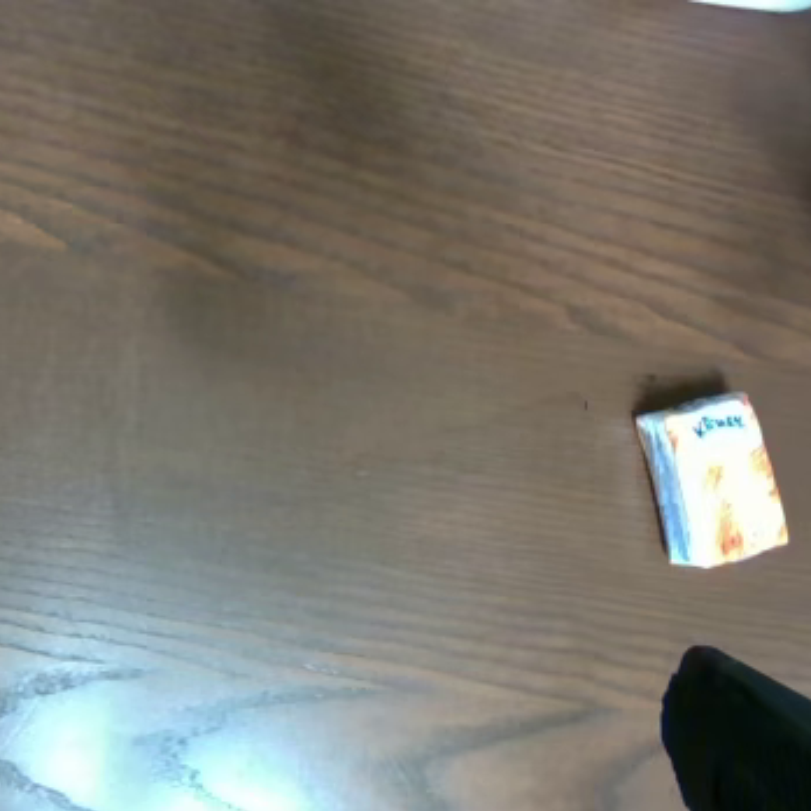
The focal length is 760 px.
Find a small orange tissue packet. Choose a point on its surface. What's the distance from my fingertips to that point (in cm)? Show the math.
Where the fingertips would meet: at (295, 688), depth: about 9.5 cm
Small orange tissue packet: at (702, 434), depth: about 34.5 cm
Forward = object depth - fingertip depth = 34.5 - 9.5 = 25.0 cm
Right of the fingertips: about 18.4 cm
Down from the fingertips: about -2.7 cm
Straight-line distance = sqrt(forward^2 + right^2 + down^2) = sqrt(25.0^2 + 18.4^2 + (-2.7)^2) = 31.2 cm
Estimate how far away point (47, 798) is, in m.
0.327
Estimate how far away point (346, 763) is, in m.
0.346
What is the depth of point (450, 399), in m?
0.363
